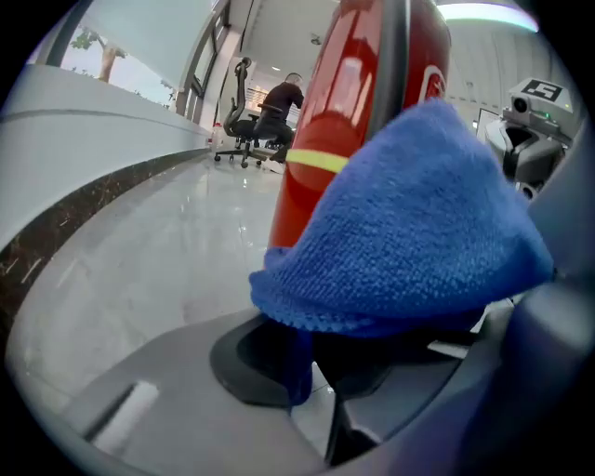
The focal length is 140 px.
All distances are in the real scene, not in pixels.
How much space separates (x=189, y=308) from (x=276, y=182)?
933 mm

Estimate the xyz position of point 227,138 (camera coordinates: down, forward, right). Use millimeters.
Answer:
(-1569, 1887, -1116)

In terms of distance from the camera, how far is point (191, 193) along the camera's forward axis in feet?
1.470

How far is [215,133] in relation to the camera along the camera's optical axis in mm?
1725

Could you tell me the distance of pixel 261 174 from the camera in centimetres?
111.3

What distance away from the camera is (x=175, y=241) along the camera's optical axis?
233mm

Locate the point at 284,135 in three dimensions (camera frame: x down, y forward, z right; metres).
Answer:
(-1.032, 1.265, -0.123)

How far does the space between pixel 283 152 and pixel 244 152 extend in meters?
0.442

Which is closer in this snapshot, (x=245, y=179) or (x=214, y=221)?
(x=214, y=221)

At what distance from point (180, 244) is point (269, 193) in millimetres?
495

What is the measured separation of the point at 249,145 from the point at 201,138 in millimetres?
710

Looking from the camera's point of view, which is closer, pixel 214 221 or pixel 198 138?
pixel 214 221

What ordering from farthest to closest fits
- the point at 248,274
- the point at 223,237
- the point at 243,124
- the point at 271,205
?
the point at 243,124, the point at 271,205, the point at 223,237, the point at 248,274

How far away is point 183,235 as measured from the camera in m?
0.255

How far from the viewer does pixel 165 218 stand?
0.917 feet

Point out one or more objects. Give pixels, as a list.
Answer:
- cloth [409,232]
- person [278,108]

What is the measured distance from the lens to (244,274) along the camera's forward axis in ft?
0.734

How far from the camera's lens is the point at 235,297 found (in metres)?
0.184
